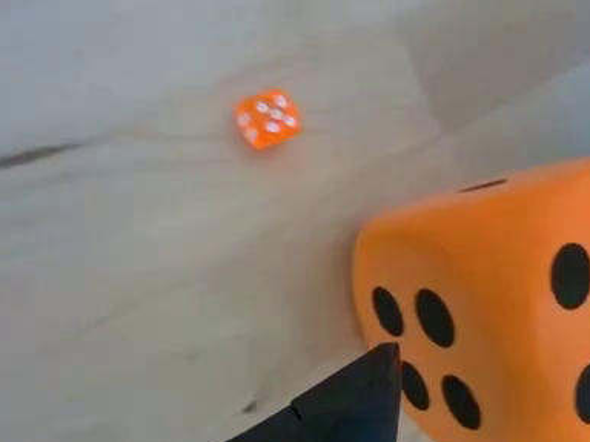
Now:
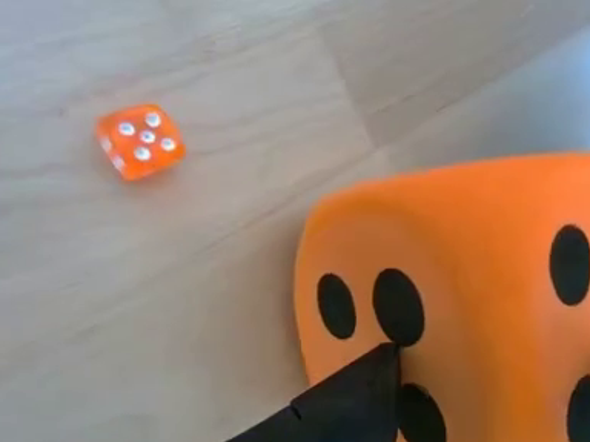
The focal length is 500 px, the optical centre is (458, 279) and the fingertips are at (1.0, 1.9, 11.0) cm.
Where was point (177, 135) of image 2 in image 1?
[296, 114]
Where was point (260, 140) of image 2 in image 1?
[355, 122]
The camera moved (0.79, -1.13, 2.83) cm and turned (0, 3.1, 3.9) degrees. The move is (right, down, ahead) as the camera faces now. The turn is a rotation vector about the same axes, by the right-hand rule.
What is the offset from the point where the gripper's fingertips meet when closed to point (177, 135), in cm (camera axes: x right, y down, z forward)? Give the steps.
In image 1: (296, 114)
Lens distortion: small
Without the rotation = (296, 114) rotated by (0, -3.1, -3.9) degrees = (254, 123)
Disparity in x = 254 − 177 = 77 px
Pixels from centre = 254 − 458 = -204 px
Depth = (focal length × move right − pixels from centre × move ahead) ÷ disparity = (500 × 0.79 − (-204) × 2.83) ÷ 77 = (395 − (-577.32)) ÷ 77 = 972.32 ÷ 77 = 12.6 cm
Right of the camera = (x − centre x) × depth ÷ focal length = (177 − 458) × 12.6 ÷ 500 = -7.1 cm
Down from the camera = (y − centre y) × depth ÷ focal length = (135 − 279) × 12.6 ÷ 500 = -3.6 cm
From the fingertips = (right, down, depth) − fingertips = (-7.1, -3.6, 12.6) − (1.0, 1.9, 11.0) = (-8.1, -5.5, 1.6) cm
Is that point where the fingertips would close? no
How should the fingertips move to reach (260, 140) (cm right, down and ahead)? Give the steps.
In image 1: (355, 122)
Lens distortion: small
Without the rotation = (355, 122) rotated by (0, -3.1, -3.9) degrees = (316, 128)
Disparity in x = 316 − 260 = 56 px
Pixels from centre = 316 − 458 = -142 px
Depth = (focal length × move right − pixels from centre × move ahead) ÷ disparity = (500 × 0.79 − (-142) × 2.83) ÷ 56 = (395 − (-401.86)) ÷ 56 = 796.86 ÷ 56 = 14.2 cm
Right of the camera = (x − centre x) × depth ÷ focal length = (260 − 458) × 14.2 ÷ 500 = -5.6 cm
Down from the camera = (y − centre y) × depth ÷ focal length = (140 − 279) × 14.2 ÷ 500 = -3.9 cm
From the fingertips = (right, down, depth) − fingertips = (-5.6, -3.9, 14.2) − (1.0, 1.9, 11.0) = (-6.6, -5.8, 3.2) cm
Is that point where the fingertips would close? no
